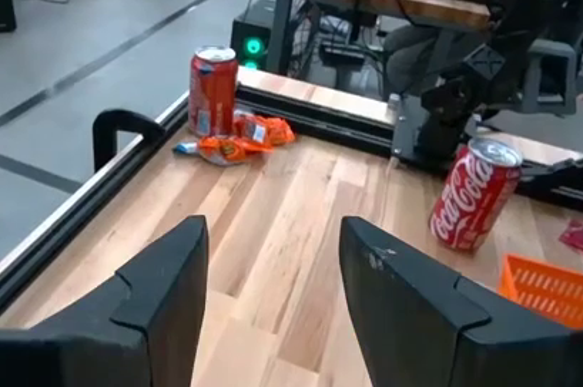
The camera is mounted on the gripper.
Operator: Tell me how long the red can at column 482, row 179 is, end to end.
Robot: I'd guess 12.9 cm.
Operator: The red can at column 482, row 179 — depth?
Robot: The red can at column 482, row 179 sits about 48.1 cm away.
